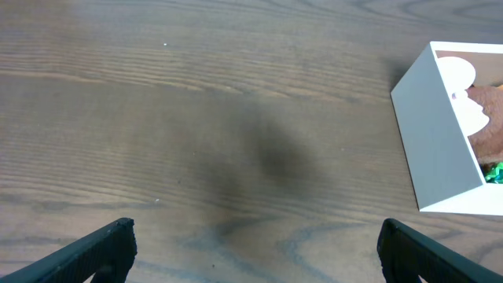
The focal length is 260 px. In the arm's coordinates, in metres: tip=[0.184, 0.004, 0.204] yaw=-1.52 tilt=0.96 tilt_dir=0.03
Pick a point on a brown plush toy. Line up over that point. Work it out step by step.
Brown plush toy: pixel (486, 140)
Spot straight below the gripper: (246, 264)
Error right in the image: about 0.269 m
Error up in the image: about 0.127 m
Image right, in the arm's axes = (cos(yaw), sin(yaw)) = (cos(-1.52), sin(-1.52)) = (0.051, -0.999)
Image up, in the arm's axes = (-sin(yaw), cos(yaw)) = (0.999, 0.051)
Move = error right * image right + error up * image up = 0.269 * (0.051, -0.999) + 0.127 * (0.999, 0.051) = (0.141, -0.262) m
Goal = tip + move = (0.184, 0.004) + (0.141, -0.262) = (0.325, -0.258) m
Distance to move = sqrt(0.141^2 + (-0.262)^2) = 0.298 m
Lined up already (within 0.02 m)? 0.298 >= 0.02, so no
